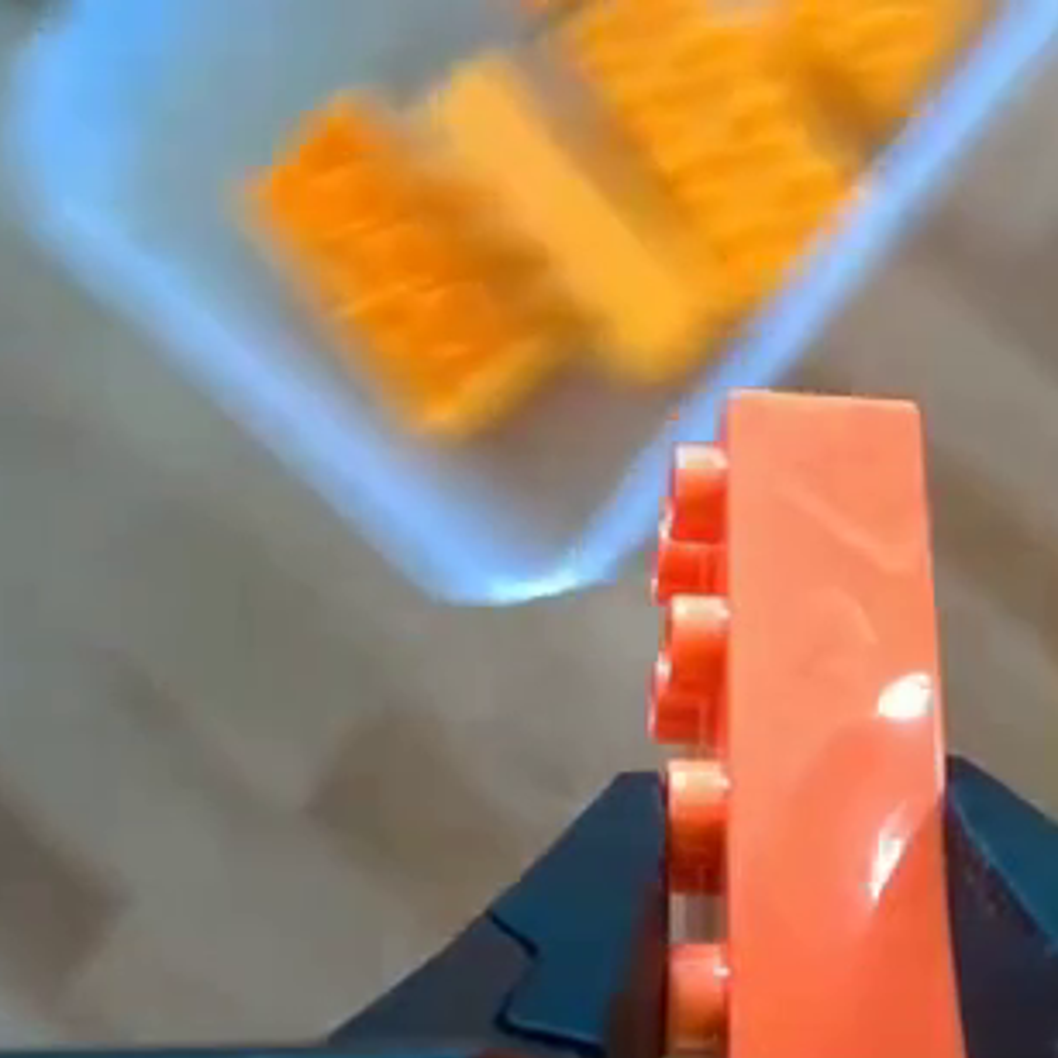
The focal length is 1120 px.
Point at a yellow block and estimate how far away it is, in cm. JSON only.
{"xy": [625, 263], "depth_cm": 20.2}
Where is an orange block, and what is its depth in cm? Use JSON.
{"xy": [801, 666], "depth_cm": 9.6}
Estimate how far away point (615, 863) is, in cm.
8.4
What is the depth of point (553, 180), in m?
0.20
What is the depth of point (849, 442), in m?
0.10
